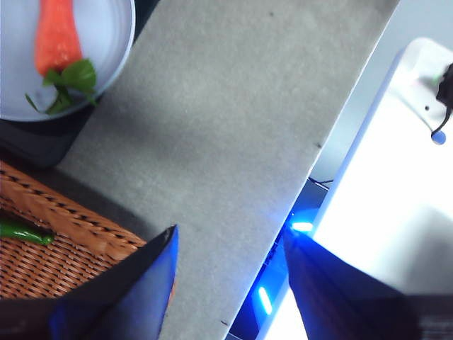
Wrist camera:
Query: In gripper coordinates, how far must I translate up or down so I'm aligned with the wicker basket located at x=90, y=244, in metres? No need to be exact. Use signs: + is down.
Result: 0.10
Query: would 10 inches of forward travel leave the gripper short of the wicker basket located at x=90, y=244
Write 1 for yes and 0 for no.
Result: 0
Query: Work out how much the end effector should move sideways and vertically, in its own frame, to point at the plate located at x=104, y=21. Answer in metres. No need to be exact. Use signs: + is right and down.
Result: [-0.14, -0.10]
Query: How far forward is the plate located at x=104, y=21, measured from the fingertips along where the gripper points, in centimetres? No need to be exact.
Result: 28
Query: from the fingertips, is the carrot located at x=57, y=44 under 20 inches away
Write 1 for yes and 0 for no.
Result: 1
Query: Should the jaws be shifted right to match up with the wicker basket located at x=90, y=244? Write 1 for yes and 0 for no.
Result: 0
